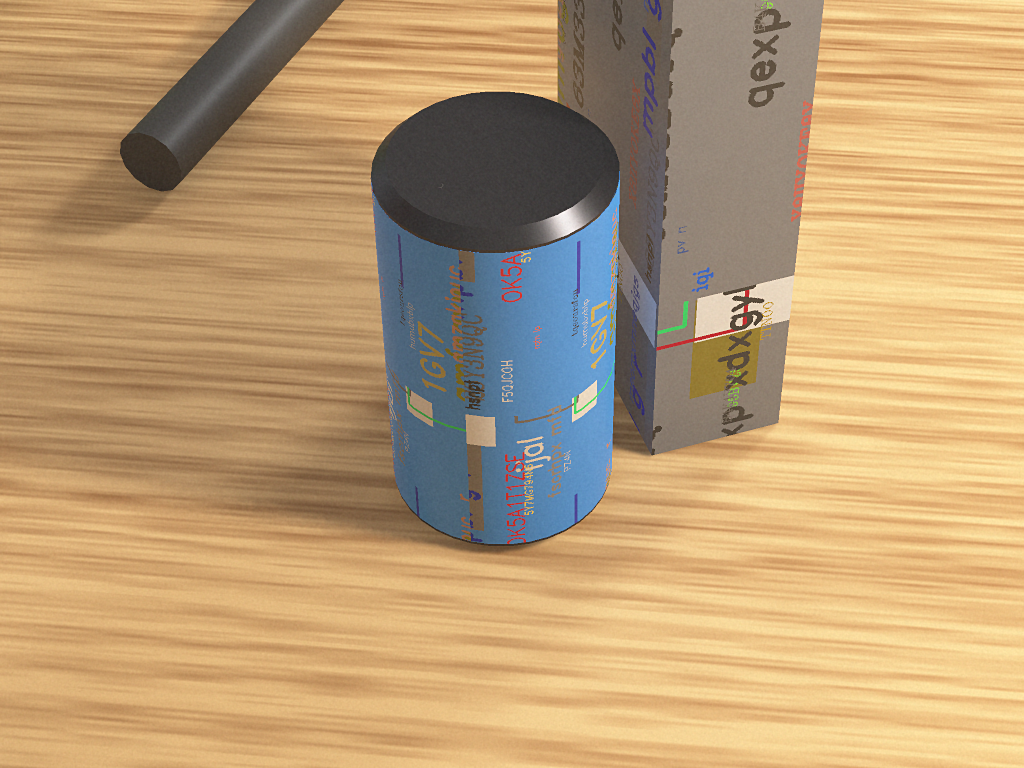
Q1. What distance separates the can at (498,313) from the camera, in mm?
A1. 539 mm

Q2. What's the z-distance of pixel (193,678) from the camera, in mm?
A2. 575 mm

Q3. I'd like to know which is nearer the camera: pixel (946,220) or pixel (533,425).
A3. pixel (533,425)

Q4. how far away is pixel (479,137) from the camera in this shot
(Unit: mm)
A4. 550 mm

Q5. How distant is the can at (498,313) from pixel (533,425), in mm?
A5. 44 mm

Q6. How far are pixel (946,220) and pixel (744,205) from each other, in mm?
A6. 163 mm

Q7. What is the Euclidean distance between pixel (193,678) and pixel (631,159), in mm?
A7. 190 mm

